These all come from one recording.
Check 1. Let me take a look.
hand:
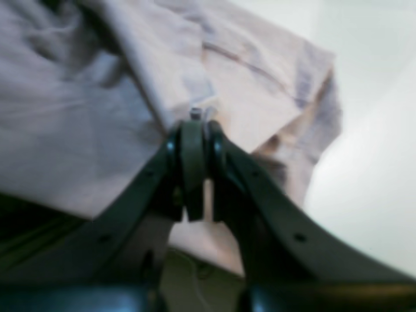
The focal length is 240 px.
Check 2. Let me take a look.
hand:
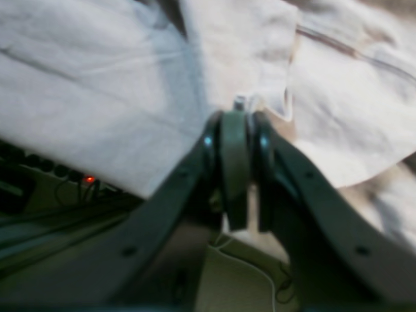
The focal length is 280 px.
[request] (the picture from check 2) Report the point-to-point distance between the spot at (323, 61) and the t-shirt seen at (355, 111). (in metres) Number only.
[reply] 0.036
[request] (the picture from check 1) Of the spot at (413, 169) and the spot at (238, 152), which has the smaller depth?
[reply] spot at (238, 152)
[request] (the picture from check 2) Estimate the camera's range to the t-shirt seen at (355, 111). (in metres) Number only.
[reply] 0.145
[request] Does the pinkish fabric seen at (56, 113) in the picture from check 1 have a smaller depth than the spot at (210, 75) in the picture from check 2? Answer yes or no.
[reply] no
